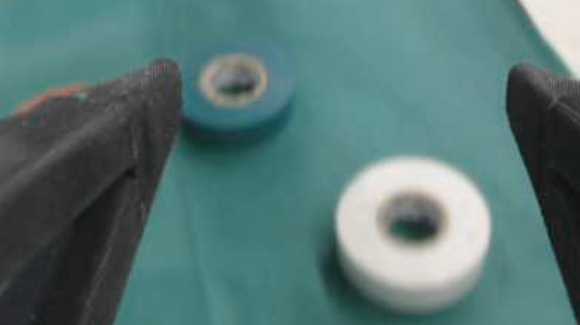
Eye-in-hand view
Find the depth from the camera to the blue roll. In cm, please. 55.2 cm
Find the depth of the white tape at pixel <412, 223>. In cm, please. 49.4 cm
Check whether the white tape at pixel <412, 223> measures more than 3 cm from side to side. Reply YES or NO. YES
